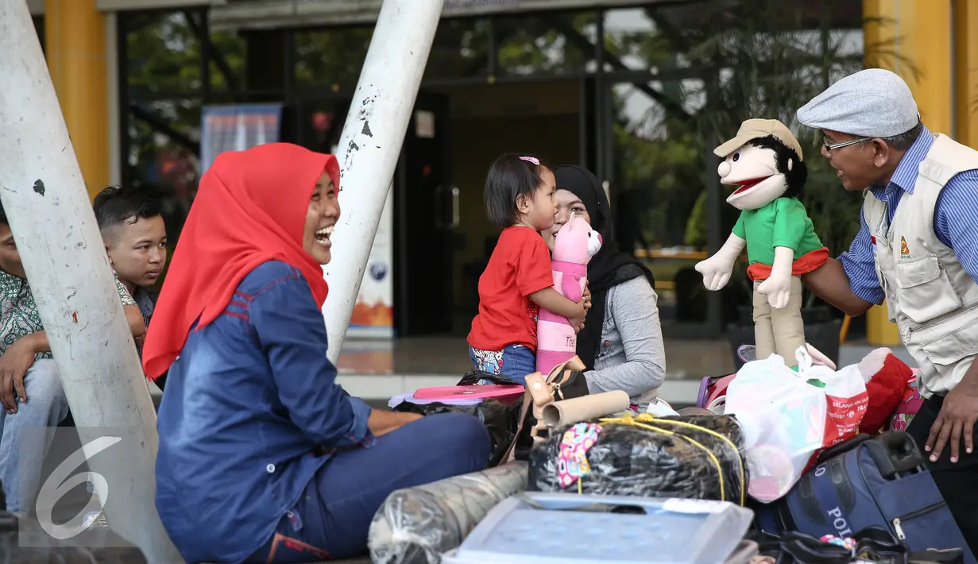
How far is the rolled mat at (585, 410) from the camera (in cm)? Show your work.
Opposite edges: (542, 416), (629, 399)
True size ≈ 23.9 cm
Apparent size = sqrt((629 - 542)^2 + (416 - 399)^2) = 89 px
Focal length ≈ 1000 px
Distance = focal length * true size / apparent size = 1000 * 23.9 / 89 = 268.5 cm
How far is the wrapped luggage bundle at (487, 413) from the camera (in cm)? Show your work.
Opposite edges: (392, 408), (522, 402)
True size ≈ 39.3 cm
Apparent size = sqrt((522 - 392)^2 + (408 - 402)^2) = 130 px
Distance = focal length * true size / apparent size = 1000 * 39.3 / 130 = 302.3 cm
